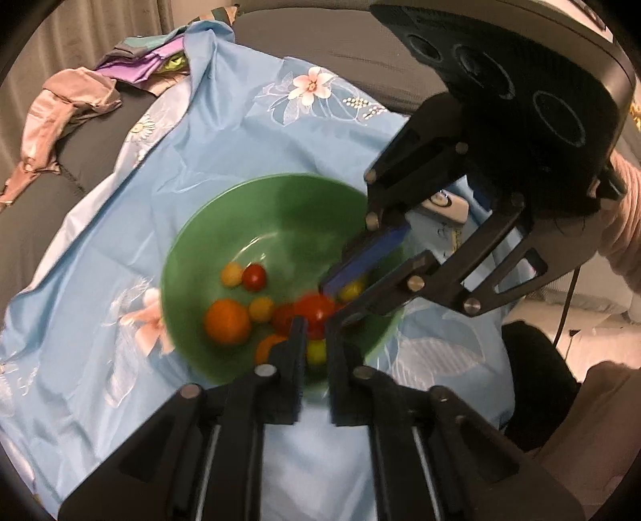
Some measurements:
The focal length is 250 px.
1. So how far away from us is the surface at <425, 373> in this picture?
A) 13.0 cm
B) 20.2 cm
B
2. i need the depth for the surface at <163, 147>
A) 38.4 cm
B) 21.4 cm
A
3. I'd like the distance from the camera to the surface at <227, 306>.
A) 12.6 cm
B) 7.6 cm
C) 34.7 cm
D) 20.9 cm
D
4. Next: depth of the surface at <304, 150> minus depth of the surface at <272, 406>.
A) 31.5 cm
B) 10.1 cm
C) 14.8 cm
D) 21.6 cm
A
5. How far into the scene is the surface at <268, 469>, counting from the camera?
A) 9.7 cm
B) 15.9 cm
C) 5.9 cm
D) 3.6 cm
B
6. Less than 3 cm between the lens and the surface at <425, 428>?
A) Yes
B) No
B
